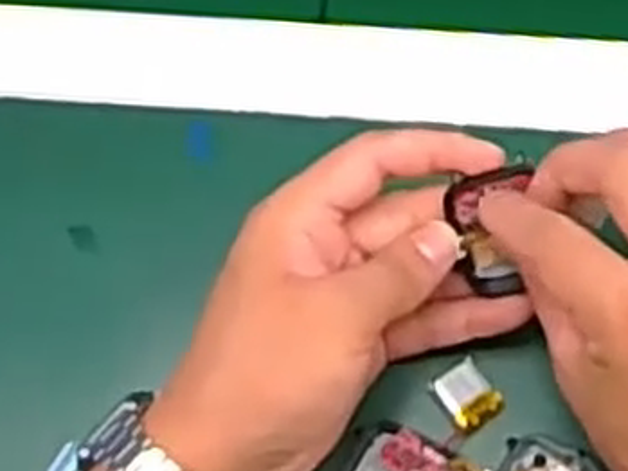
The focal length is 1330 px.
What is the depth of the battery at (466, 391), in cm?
47.6
